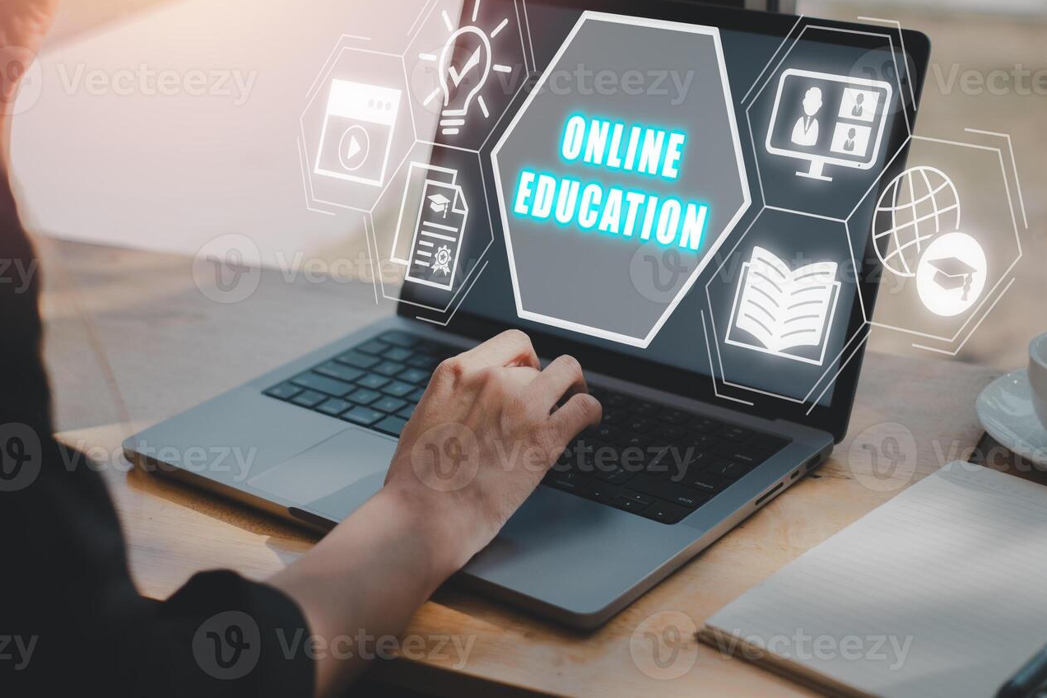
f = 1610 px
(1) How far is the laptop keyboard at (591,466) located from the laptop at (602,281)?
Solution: roughly 13.9 cm
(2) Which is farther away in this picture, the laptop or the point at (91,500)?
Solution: the laptop
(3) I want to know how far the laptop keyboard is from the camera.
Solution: roughly 80.9 cm
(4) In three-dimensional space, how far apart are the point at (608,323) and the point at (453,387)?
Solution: roughly 14.0 cm
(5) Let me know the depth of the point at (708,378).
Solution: roughly 87.2 cm
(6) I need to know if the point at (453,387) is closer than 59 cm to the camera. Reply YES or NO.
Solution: NO
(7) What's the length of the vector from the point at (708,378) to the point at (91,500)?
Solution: roughly 34.9 cm
